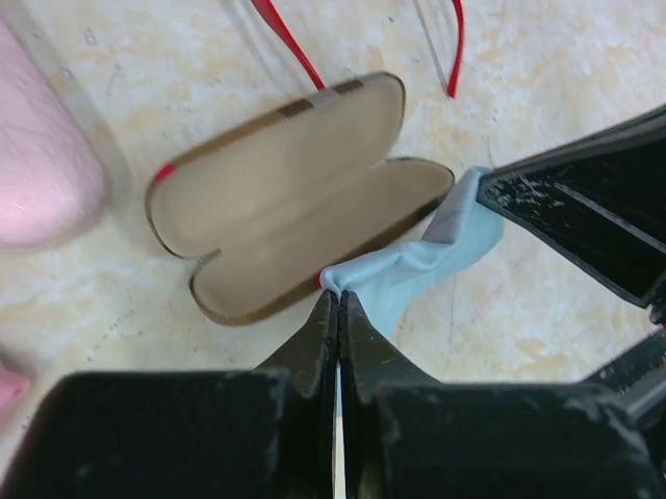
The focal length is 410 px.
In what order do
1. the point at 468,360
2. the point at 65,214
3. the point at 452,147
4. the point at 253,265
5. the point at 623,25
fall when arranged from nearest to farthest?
the point at 65,214 → the point at 253,265 → the point at 468,360 → the point at 452,147 → the point at 623,25

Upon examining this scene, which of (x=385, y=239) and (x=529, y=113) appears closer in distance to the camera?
(x=385, y=239)

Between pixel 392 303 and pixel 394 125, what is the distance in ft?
0.429

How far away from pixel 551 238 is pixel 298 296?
0.366 feet

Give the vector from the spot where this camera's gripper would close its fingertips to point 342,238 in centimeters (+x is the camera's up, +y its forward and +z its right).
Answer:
(2.6, 8.1, 0.2)

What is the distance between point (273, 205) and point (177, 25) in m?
0.120

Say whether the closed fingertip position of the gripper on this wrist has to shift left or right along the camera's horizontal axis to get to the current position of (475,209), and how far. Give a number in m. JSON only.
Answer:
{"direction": "right", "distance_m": 0.061}

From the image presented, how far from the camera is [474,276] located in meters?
0.289

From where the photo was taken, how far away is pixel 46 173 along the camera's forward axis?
0.173 m

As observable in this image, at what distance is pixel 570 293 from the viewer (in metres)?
0.321

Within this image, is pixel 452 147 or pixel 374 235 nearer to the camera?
pixel 374 235

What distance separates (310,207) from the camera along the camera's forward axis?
25.1 cm

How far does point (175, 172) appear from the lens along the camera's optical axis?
0.173m

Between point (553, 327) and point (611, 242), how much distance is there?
0.595ft

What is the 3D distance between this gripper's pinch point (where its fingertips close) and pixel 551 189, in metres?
0.096

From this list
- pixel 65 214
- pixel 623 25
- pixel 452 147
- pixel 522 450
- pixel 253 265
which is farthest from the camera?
pixel 623 25

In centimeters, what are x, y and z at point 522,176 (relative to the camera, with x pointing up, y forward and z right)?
(3.1, 16.8, 7.7)

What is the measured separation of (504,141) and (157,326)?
279mm

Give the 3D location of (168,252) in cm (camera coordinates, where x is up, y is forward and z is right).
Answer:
(-0.1, 19.9, -8.3)

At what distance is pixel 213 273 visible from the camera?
215mm

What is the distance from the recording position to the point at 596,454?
0.030 meters

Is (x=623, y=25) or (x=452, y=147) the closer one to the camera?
(x=452, y=147)

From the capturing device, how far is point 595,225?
153 mm

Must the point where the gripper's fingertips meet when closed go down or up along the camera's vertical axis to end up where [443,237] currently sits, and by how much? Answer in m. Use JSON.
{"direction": "up", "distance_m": 0.025}

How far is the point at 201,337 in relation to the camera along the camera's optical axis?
0.712 ft

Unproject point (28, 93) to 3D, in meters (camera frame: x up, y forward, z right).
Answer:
(0.069, 0.175, -0.135)
